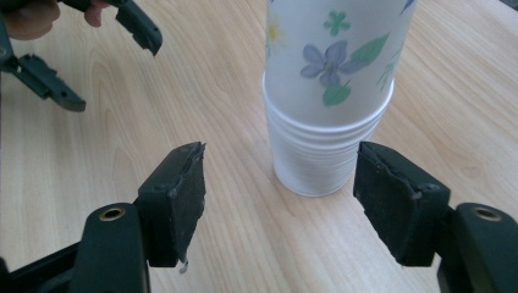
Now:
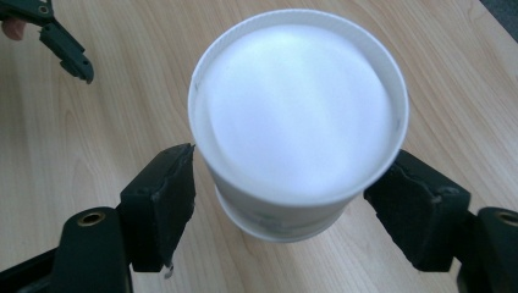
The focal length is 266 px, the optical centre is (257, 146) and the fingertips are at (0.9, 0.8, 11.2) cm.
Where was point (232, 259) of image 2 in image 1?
[275, 223]
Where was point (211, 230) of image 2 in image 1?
[251, 196]
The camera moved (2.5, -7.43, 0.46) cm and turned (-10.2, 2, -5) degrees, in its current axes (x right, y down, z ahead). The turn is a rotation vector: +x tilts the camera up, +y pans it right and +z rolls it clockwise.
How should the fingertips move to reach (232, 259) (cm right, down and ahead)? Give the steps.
In image 1: (275, 223)
Lens distortion: small
With the camera's turn undone = (275, 223) rotated by (10.2, -2, 5) degrees = (261, 174)
Parallax in y = 174 - 259 = -85 px
Pixels from centre = 174 - 146 = 28 px
Depth = (focal length * move down - pixels from centre * move ahead) / parallax = (266 * (-7.43) - 28 * 0.46) / (-85) = (-1976.38 - 12.88) / (-85) = -1989.26 / (-85) = 23.4 cm
Right of the camera = (x - centre x) * depth / focal length = (232 - 257) * 23.4 / 266 = -2.2 cm
Down from the camera = (y - centre y) * depth / focal length = (259 - 146) * 23.4 / 266 = 9.9 cm
From the fingertips = (right, down, depth) - fingertips = (-2.2, 9.9, 23.4) - (0.9, 0.8, 11.2) = (-3.1, 9.1, 12.2) cm
If I closed now, would that point be between the fingertips? no
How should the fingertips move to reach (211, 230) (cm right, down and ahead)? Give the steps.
In image 1: (251, 196)
Lens distortion: small
With the camera's turn undone = (251, 196) rotated by (10.2, -2, 5) degrees = (240, 147)
Parallax in y = 147 - 230 = -83 px
Pixels from centre = 147 - 146 = 1 px
Depth = (focal length * move down - pixels from centre * move ahead) / parallax = (266 * (-7.43) - 1 * 0.46) / (-83) = (-1976.38 - 0.46) / (-83) = -1976.84 / (-83) = 23.8 cm
Right of the camera = (x - centre x) * depth / focal length = (211 - 257) * 23.8 / 266 = -4.1 cm
Down from the camera = (y - centre y) * depth / focal length = (230 - 146) * 23.8 / 266 = 7.5 cm
From the fingertips = (right, down, depth) - fingertips = (-4.1, 7.5, 23.8) - (0.9, 0.8, 11.2) = (-5.0, 6.7, 12.6) cm
If I closed now, would that point be between the fingertips? no
